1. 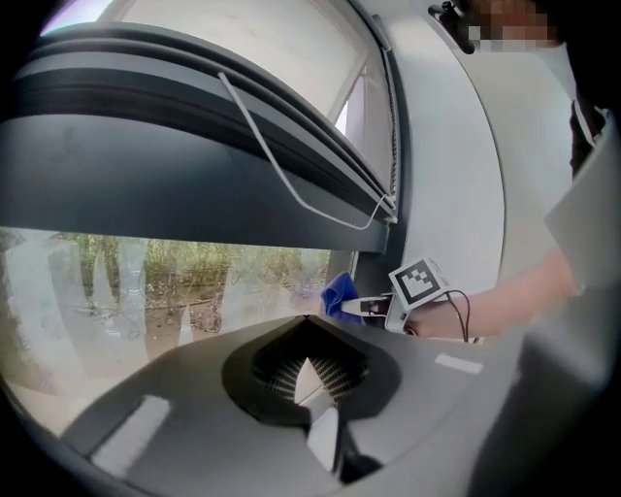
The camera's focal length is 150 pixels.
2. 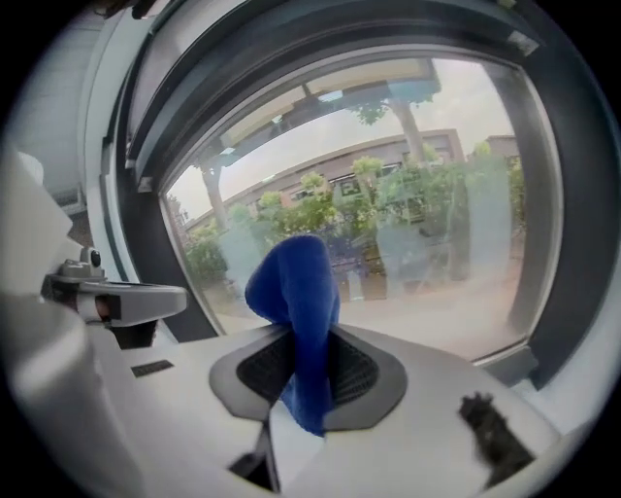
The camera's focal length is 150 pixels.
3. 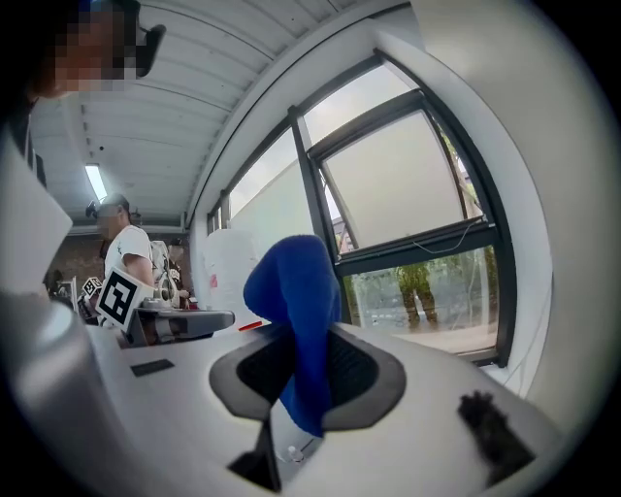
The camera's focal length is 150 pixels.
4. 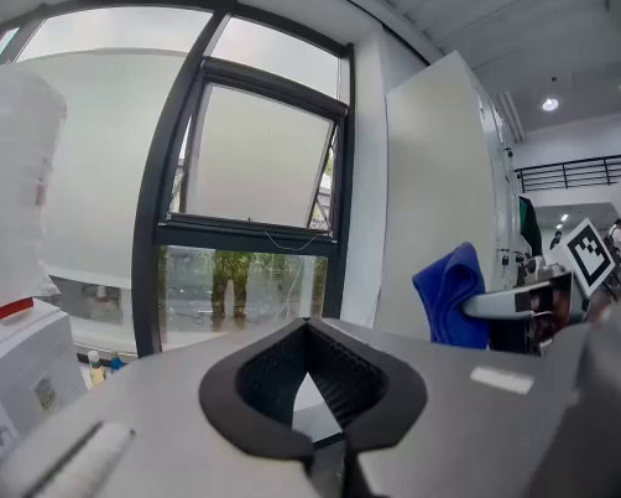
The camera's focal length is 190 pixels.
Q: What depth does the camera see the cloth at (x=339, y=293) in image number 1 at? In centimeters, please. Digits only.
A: 28
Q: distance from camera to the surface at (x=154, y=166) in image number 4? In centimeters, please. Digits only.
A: 55
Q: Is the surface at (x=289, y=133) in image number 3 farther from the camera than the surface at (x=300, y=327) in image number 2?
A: Yes.
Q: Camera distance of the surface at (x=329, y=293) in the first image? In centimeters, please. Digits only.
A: 29
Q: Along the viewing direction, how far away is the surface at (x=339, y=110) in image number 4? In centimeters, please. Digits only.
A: 94
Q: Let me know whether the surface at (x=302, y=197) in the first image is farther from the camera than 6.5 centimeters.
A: Yes.
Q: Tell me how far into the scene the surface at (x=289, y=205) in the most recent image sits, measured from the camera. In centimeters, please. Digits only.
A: 113
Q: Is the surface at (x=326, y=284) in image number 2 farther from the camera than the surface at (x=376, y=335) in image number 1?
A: Yes.
